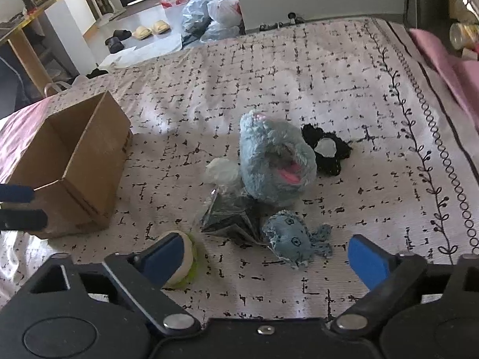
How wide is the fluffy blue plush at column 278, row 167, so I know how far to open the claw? 0.077 m
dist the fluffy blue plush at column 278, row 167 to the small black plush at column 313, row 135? 0.091 m
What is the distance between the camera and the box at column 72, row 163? 0.295 m
